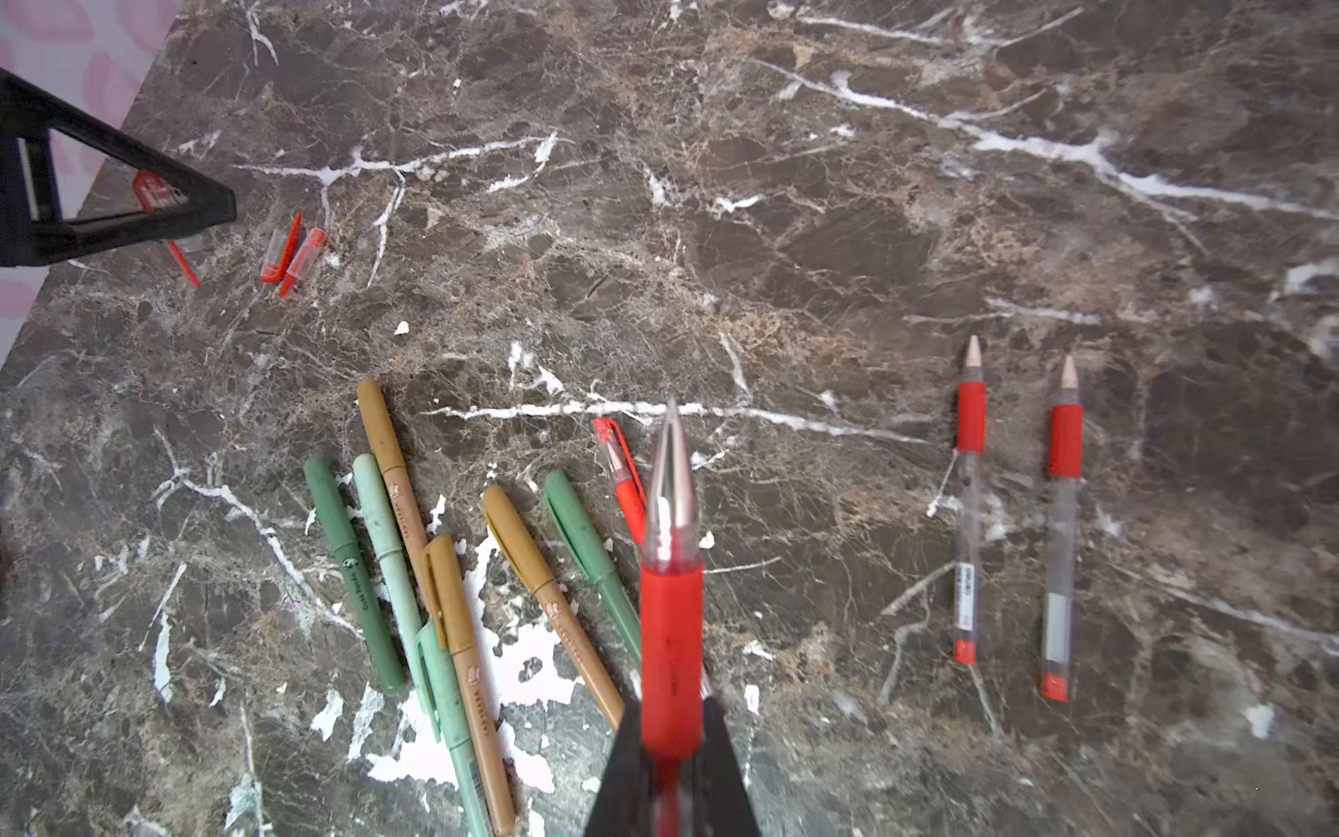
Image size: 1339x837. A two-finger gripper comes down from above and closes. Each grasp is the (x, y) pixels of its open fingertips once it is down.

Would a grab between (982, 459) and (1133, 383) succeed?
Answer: No

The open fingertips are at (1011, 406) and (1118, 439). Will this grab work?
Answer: Yes

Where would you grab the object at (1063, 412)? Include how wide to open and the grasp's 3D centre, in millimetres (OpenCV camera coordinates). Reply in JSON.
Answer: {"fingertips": [[1019, 418], [1100, 421]], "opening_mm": 31, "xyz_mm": [177, 0, 210]}

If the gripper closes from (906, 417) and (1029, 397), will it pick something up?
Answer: Yes

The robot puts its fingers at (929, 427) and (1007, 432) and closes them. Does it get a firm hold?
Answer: Yes

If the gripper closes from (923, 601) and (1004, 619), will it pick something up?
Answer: Yes

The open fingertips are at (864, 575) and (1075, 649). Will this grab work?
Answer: No

